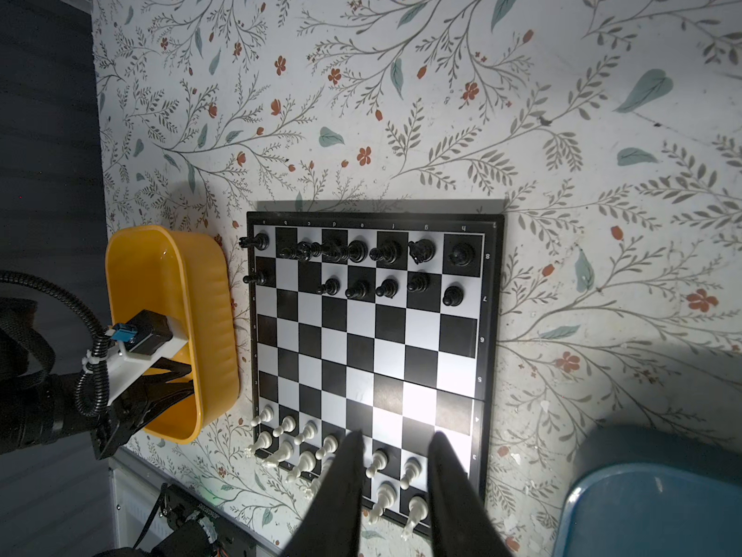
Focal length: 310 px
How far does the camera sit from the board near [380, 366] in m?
In this image, the depth of the board near [380, 366] is roughly 0.298 meters.
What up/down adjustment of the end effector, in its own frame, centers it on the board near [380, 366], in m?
The TCP, moving up or down in the gripper frame to center on the board near [380, 366], needs to go 0.122 meters down.
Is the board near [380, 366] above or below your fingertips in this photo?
In the photo, the board near [380, 366] is above the fingertips.
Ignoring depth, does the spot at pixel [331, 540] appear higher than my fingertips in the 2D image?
No.
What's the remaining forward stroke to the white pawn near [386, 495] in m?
Along the gripper's pointing direction, the white pawn near [386, 495] lies ahead of the fingertips by 0.115 meters.
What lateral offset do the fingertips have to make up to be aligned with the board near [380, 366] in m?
Seen from the wrist camera, the board near [380, 366] is offset from the fingertips by 0.013 meters left.
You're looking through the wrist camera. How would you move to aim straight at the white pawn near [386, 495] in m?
For the TCP to aim directly at the white pawn near [386, 495], the required in-plane correction is 0.008 meters left and 0.227 meters down.
